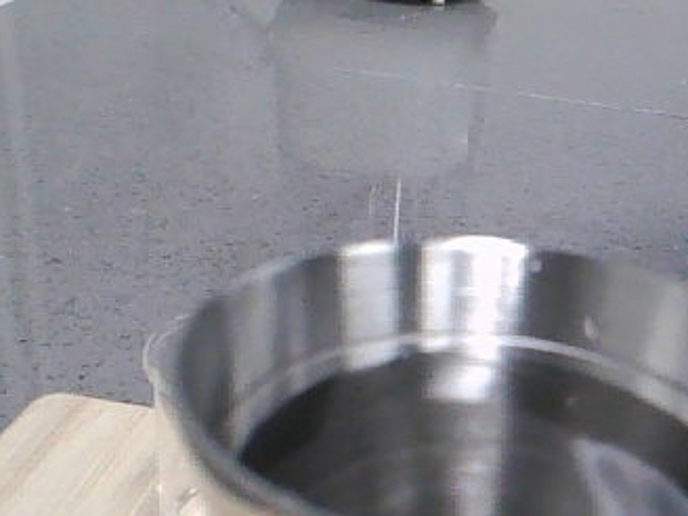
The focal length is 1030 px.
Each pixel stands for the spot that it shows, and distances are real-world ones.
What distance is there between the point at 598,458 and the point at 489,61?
72.1cm

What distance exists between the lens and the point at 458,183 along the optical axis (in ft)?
1.901

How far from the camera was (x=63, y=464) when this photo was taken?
316 millimetres

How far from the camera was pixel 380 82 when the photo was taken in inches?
29.02

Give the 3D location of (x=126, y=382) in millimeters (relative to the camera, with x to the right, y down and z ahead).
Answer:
(-78, 46, 387)

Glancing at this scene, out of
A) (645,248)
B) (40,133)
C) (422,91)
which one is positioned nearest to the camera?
(645,248)

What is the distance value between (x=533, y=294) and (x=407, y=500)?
2.7 cm

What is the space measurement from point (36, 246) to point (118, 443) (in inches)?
7.10

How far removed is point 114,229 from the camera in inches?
19.74

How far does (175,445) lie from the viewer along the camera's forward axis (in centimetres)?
31.9

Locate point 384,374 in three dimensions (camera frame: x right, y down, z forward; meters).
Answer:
(0.004, 0.013, 0.112)

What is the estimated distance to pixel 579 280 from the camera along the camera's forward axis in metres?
0.113

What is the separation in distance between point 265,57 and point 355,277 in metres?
0.683

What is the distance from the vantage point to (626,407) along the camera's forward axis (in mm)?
110

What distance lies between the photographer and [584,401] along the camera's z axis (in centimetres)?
11.2

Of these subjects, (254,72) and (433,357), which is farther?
(254,72)

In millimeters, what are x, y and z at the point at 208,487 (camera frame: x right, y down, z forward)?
(-9, 15, 67)

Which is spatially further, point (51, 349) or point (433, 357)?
point (51, 349)

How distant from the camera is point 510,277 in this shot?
11.5 centimetres

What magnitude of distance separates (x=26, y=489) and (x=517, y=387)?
22.5cm

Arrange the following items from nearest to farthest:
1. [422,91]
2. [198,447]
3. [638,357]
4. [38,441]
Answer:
[198,447] → [638,357] → [38,441] → [422,91]

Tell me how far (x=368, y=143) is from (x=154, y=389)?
0.283 meters

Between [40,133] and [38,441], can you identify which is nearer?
[38,441]
